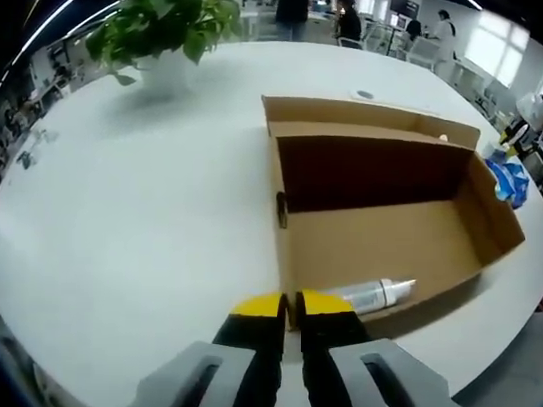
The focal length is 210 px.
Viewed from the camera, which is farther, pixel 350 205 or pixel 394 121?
pixel 394 121

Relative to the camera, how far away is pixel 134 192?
0.853 ft

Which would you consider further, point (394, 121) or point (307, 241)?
point (394, 121)

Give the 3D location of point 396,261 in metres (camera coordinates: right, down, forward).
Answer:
(0.136, 0.065, 0.197)

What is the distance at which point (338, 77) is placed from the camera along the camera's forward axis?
19.23 inches

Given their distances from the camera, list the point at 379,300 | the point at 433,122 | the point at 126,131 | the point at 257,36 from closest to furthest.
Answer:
the point at 379,300 → the point at 433,122 → the point at 126,131 → the point at 257,36

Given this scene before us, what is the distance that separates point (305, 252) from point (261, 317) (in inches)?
5.12

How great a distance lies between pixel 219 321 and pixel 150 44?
454 mm

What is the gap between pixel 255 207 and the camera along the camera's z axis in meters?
0.24

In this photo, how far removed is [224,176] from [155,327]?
0.20 meters

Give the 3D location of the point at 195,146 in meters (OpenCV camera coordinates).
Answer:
(-0.121, -0.088, 0.310)

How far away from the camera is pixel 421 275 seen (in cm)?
18.4

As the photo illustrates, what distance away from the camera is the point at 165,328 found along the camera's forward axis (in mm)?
164

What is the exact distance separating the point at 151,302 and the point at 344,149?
0.819ft

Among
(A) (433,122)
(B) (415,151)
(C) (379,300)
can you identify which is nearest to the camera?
(C) (379,300)

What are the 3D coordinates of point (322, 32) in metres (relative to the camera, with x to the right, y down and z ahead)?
(0.610, -2.270, 2.064)

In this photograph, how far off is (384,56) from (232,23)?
2.731ft

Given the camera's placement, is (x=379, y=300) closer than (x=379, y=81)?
Yes

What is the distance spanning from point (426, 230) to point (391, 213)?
5.6 centimetres

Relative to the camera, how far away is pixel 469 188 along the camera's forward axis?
0.21 meters

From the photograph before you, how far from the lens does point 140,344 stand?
0.491 ft

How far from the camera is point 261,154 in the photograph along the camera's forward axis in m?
0.30

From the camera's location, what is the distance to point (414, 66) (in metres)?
0.74
